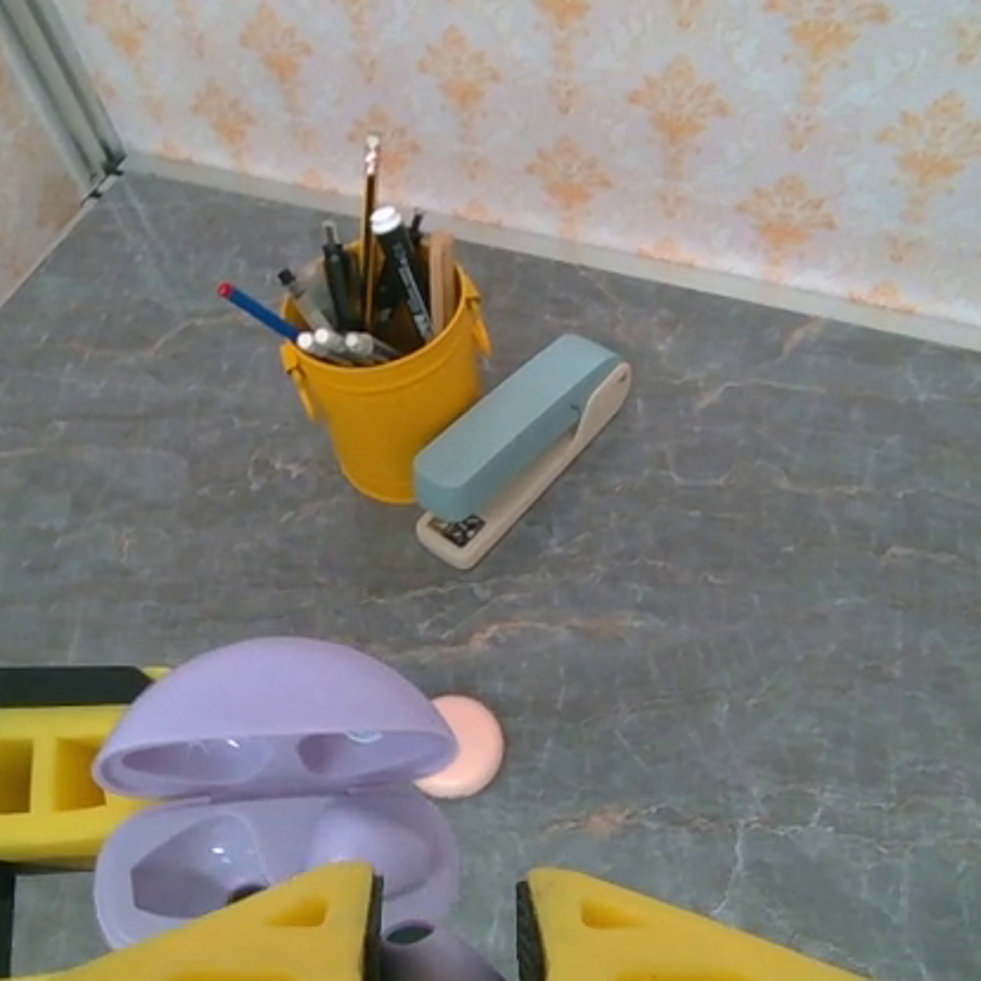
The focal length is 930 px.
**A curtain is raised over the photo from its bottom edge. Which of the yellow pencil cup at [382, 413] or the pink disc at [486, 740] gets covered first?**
the pink disc

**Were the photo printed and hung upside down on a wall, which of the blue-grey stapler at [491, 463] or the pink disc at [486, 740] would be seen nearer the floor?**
the blue-grey stapler

